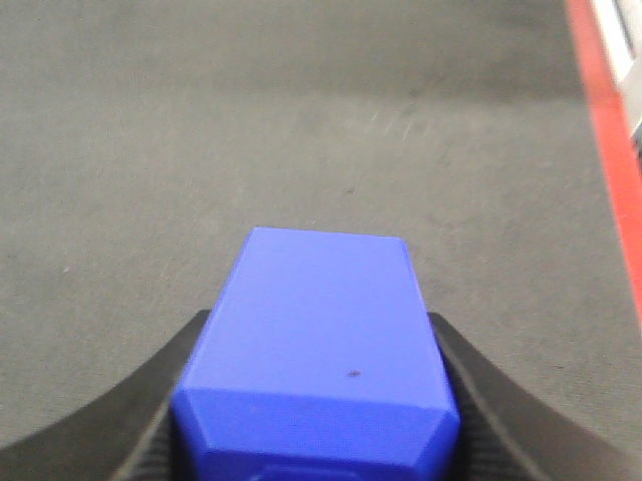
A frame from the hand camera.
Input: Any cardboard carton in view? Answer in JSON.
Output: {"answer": false}
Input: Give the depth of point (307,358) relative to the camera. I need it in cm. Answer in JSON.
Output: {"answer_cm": 9.1}
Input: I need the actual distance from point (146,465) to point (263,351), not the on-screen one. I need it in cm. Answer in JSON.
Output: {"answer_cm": 2.9}
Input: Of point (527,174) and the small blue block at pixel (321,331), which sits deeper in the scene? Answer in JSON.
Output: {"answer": "point (527,174)"}
